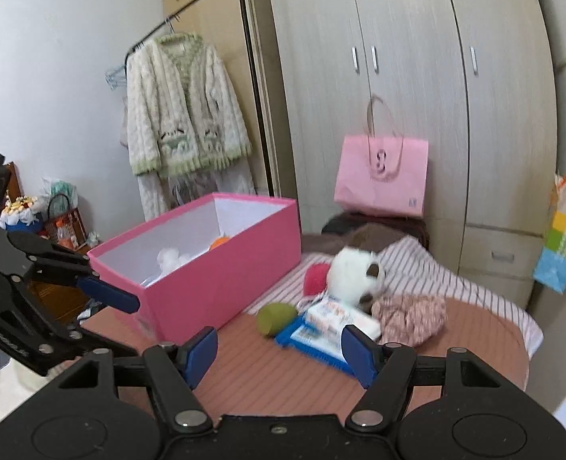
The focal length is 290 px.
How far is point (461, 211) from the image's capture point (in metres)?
0.943

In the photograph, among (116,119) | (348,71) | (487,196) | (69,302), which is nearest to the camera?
(487,196)

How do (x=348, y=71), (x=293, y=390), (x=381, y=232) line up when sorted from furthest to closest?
(x=348, y=71)
(x=381, y=232)
(x=293, y=390)

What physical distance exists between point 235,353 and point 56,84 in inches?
66.89

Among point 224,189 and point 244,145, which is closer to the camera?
point 244,145

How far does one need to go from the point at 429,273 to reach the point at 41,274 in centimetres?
57.2

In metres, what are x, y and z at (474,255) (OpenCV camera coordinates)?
(0.732, 0.076, 0.967)

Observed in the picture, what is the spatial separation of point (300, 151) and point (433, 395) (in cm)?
109.1

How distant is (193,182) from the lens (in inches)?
66.82

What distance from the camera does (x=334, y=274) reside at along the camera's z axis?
35.9 centimetres

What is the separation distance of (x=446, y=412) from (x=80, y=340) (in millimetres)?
178

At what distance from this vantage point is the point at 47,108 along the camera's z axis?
1.120 m

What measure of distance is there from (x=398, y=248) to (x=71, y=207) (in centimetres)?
150.8

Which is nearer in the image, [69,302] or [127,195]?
[69,302]

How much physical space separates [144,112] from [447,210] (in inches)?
47.35

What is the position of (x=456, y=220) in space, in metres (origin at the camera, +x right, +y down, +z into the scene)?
(0.634, -0.051, 0.964)

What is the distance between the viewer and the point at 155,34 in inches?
45.24

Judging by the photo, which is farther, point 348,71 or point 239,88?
point 239,88

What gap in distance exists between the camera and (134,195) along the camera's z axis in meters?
1.647

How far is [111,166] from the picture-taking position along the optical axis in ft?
4.918

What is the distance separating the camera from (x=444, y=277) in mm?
454

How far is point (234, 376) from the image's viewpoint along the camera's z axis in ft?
0.958

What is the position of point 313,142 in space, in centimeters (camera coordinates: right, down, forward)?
(12.0, -35.1, 115.4)
